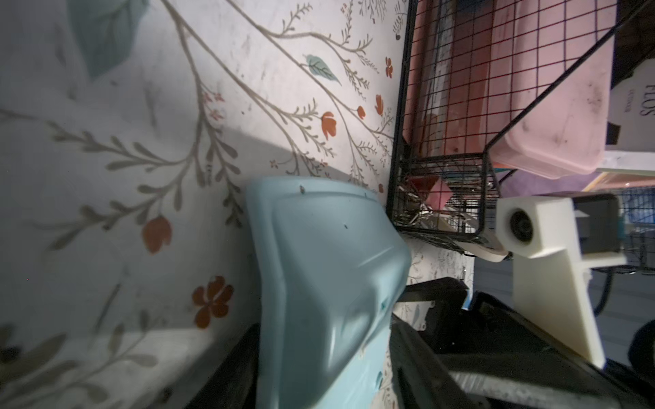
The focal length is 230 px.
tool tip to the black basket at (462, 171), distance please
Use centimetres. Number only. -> 17.5
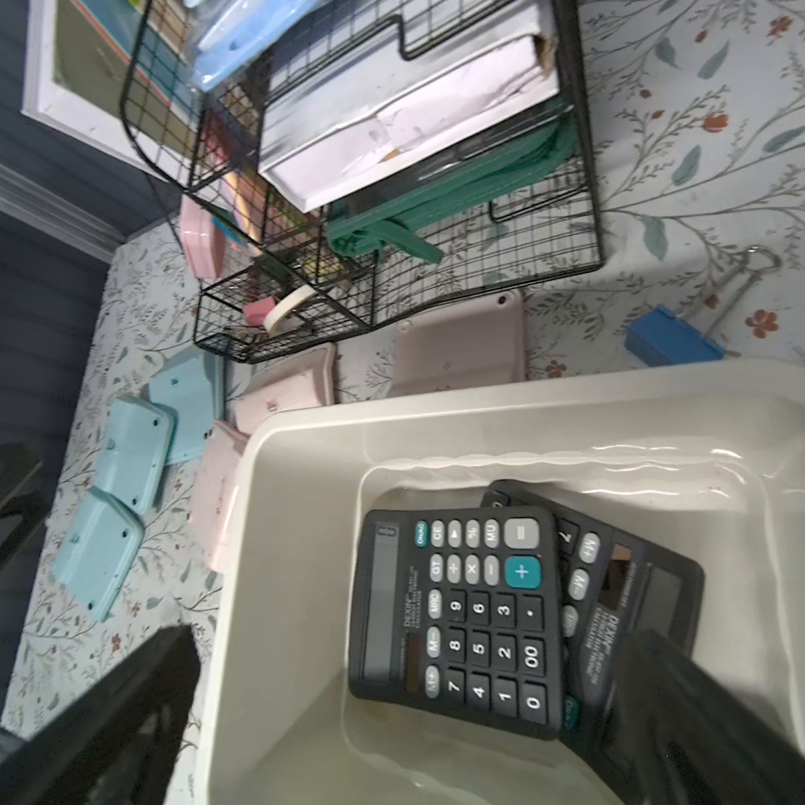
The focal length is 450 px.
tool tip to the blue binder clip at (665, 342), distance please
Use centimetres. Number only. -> 27.4
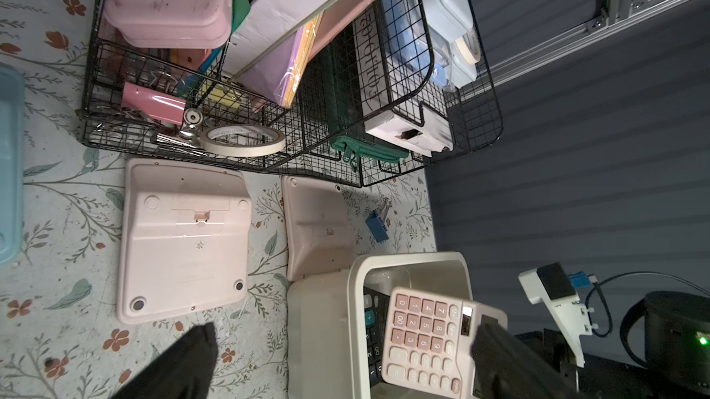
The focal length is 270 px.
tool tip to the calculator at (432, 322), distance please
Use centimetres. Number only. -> 27.7
